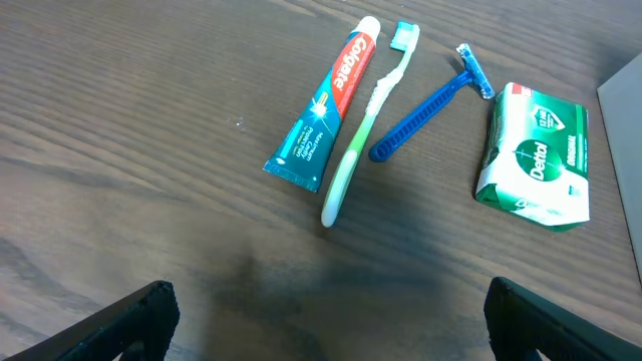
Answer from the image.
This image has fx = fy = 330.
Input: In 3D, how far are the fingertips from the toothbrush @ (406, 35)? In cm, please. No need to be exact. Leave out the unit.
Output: 23
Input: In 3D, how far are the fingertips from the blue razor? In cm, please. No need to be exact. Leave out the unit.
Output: 21
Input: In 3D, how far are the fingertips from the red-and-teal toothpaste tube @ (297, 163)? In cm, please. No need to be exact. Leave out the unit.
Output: 11
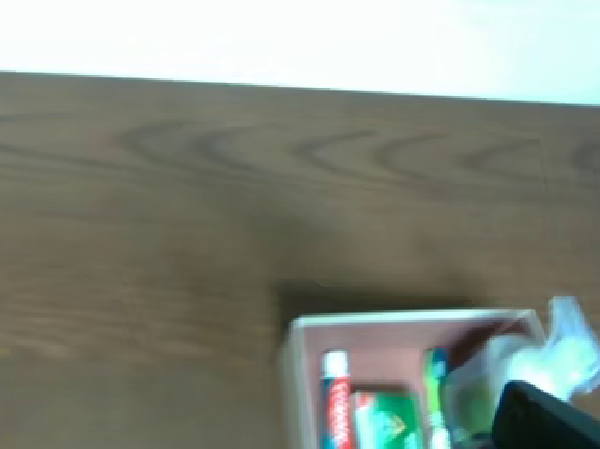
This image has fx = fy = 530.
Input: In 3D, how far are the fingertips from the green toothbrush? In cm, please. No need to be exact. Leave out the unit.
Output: 44
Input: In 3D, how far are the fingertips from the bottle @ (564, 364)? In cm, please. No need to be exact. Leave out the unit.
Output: 31
